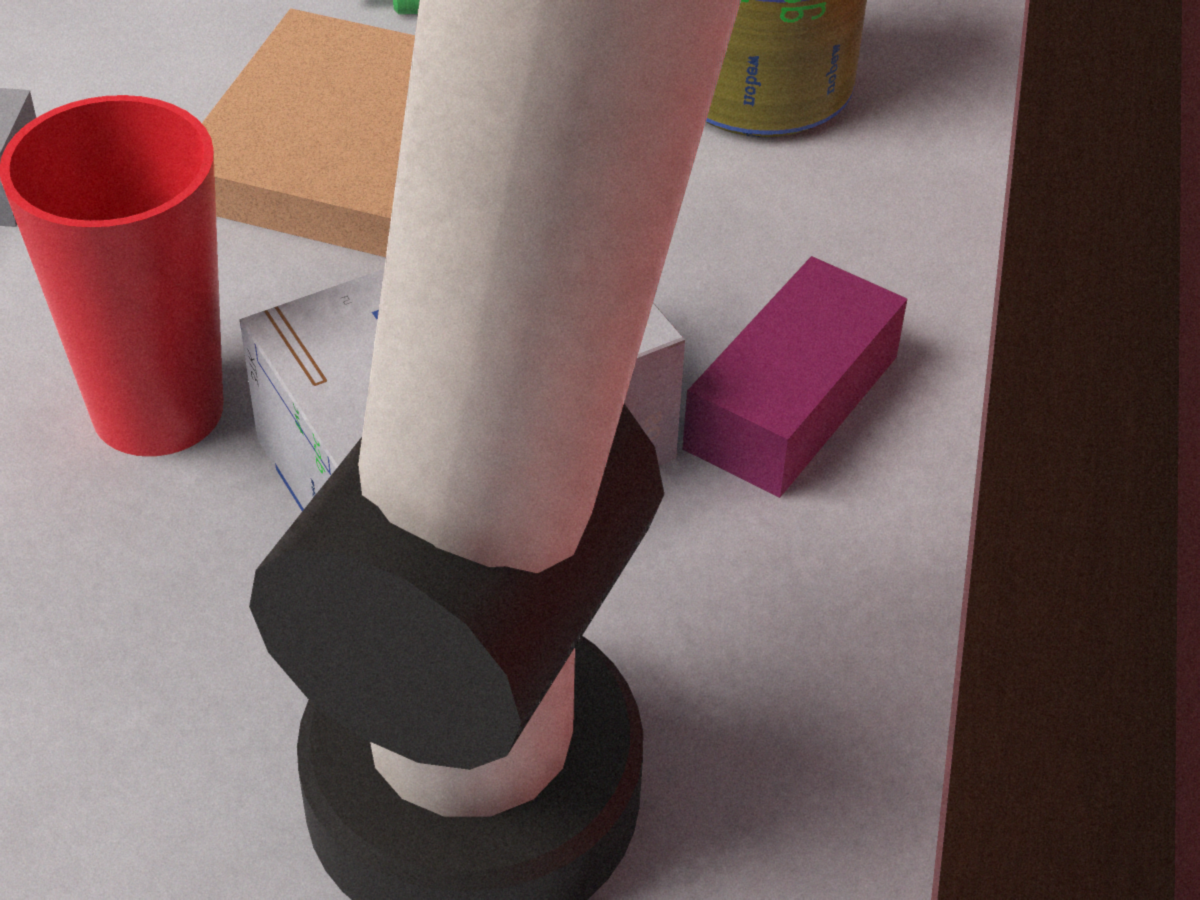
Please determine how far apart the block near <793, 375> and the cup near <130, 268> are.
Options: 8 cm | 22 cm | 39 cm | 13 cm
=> 22 cm
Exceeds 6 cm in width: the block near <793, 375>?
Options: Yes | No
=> No
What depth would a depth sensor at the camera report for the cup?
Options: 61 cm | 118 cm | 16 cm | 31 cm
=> 61 cm
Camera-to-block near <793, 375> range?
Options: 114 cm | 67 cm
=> 67 cm
